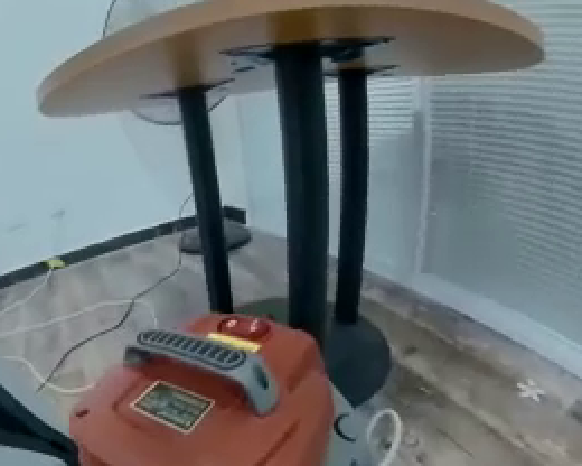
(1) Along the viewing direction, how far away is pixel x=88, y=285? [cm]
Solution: 141.9 cm
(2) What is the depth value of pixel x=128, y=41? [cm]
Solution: 30.2 cm
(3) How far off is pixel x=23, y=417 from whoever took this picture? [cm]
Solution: 9.2 cm
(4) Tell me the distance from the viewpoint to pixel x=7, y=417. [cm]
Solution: 9.1 cm
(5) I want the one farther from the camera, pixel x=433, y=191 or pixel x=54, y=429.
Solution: Pixel x=433, y=191
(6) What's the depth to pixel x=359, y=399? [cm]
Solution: 79.3 cm
